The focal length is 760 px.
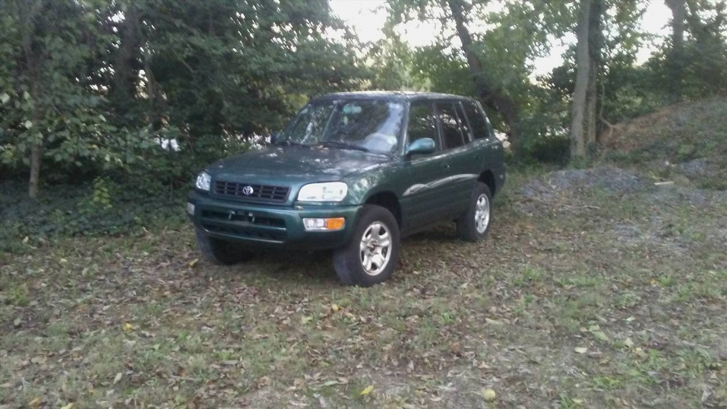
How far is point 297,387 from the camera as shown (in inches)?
195

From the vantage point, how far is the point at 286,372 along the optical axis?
5.16 m

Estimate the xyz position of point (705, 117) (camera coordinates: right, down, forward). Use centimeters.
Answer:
(701, -179, 1559)

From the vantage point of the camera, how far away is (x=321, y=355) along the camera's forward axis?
5480 mm

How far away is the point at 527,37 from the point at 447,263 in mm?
7910

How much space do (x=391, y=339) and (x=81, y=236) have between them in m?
4.78

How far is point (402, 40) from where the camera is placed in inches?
624

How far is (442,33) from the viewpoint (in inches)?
645

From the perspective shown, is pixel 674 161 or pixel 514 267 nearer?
pixel 514 267

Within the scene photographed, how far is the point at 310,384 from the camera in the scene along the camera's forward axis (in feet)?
16.5

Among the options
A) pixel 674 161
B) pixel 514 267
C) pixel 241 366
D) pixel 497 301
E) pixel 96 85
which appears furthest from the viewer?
pixel 674 161

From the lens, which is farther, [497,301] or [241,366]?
[497,301]

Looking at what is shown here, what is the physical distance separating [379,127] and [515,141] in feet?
33.0

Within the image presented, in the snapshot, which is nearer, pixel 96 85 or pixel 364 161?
pixel 364 161

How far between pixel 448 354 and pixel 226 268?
9.61ft

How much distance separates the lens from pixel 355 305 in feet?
21.4

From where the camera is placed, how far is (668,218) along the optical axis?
1036 cm

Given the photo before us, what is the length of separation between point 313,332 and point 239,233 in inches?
53.3

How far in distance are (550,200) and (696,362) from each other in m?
6.74

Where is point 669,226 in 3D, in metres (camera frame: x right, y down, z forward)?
(3.94, 0.29, 9.80)

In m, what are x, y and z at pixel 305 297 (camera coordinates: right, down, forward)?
(-0.51, 0.83, 6.72)

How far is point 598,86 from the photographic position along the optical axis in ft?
56.2

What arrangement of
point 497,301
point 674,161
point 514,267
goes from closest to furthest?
1. point 497,301
2. point 514,267
3. point 674,161
